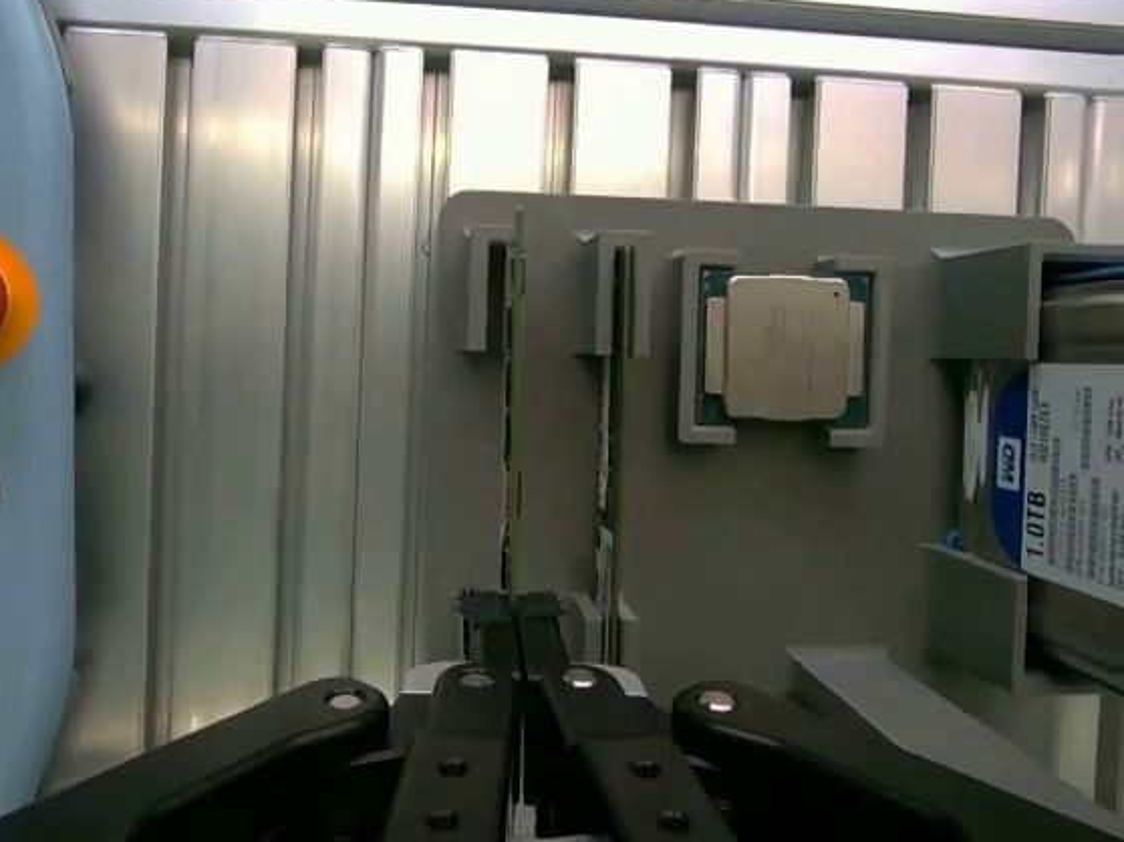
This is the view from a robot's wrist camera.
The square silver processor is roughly 4.8 cm across.
